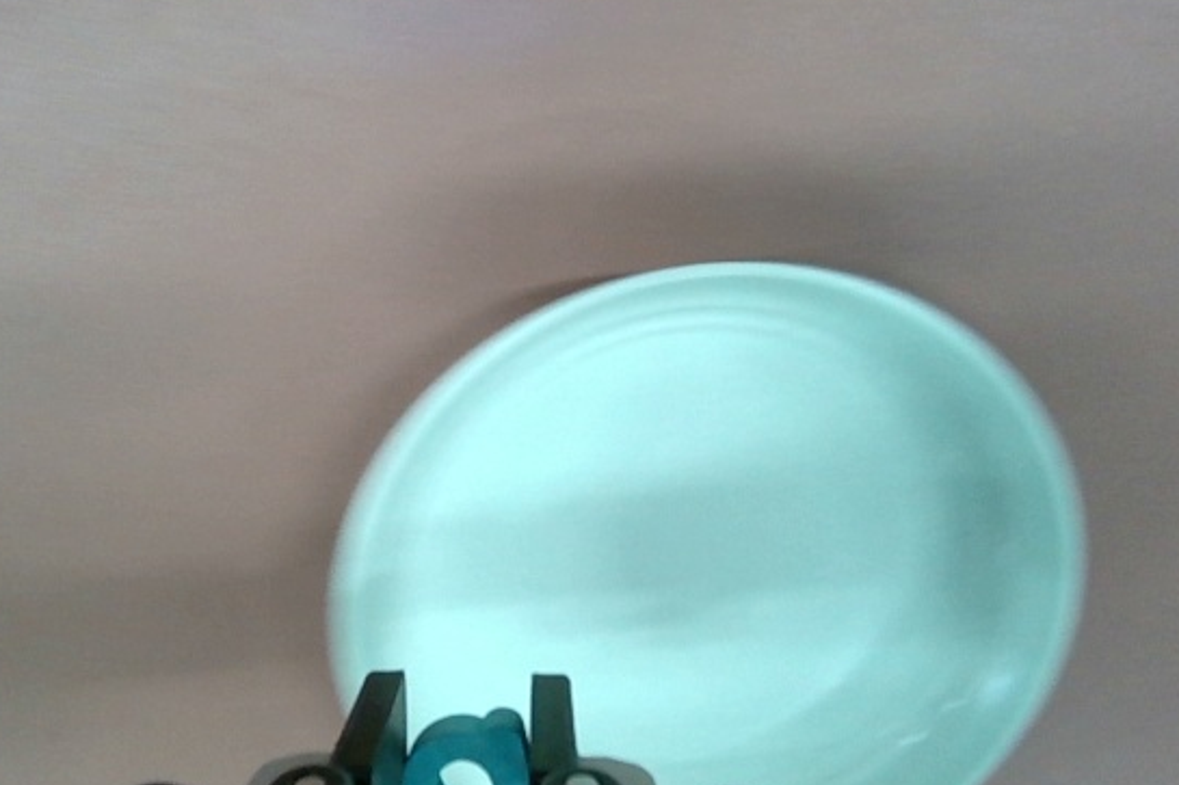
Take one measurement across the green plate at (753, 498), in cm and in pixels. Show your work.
Actual size: about 19.4 cm
Opposite edges: (393, 434), (1071, 635)
Apparent size = sqrt((1071 - 393)^2 + (635 - 434)^2) = 707 px
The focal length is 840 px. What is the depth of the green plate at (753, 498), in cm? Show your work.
Depth = focal length * actual size / apparent size = 840 * 19.4 / 707 = 23.0 cm
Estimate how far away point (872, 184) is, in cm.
21.4
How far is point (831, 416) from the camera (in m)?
0.229
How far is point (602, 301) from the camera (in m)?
0.197
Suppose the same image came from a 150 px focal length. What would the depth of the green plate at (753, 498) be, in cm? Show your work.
Depth = focal length * actual size / apparent size = 150 * 19.4 / 707 = 4.1 cm
